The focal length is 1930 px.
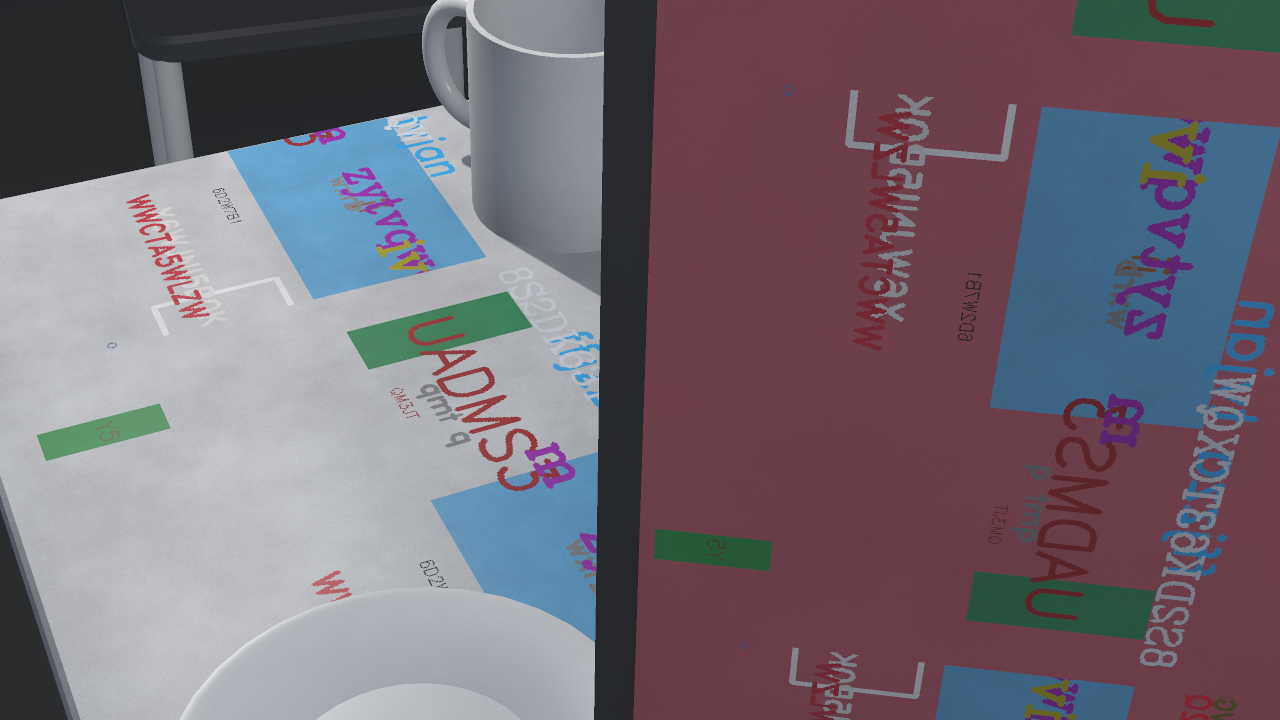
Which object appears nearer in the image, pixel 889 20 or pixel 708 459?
pixel 889 20

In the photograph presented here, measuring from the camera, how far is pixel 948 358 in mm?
362

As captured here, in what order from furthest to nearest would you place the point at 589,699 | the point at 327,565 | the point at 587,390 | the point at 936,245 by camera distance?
the point at 587,390 > the point at 327,565 > the point at 589,699 > the point at 936,245

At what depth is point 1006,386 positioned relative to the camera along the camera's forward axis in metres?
0.364

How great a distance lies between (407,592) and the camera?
0.635 meters

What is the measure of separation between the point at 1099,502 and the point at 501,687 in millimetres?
283

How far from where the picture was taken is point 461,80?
2529 mm

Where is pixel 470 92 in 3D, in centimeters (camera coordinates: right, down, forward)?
(-7.1, -11.2, 80.8)

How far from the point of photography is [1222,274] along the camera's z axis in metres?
0.343

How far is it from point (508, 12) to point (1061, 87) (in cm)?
53.2

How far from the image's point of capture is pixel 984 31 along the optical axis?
320mm

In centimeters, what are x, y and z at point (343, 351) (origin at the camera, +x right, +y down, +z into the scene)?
(-11.7, -0.3, 76.2)

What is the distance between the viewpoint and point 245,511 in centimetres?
68.7

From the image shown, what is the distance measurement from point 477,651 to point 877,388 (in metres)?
0.286

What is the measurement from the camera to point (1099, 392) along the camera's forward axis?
1.187 ft

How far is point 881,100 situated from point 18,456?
1.542 ft

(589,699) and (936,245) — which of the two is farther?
(589,699)

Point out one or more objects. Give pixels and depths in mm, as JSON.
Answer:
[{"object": "mug", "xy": [529, 115], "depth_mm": 783}]
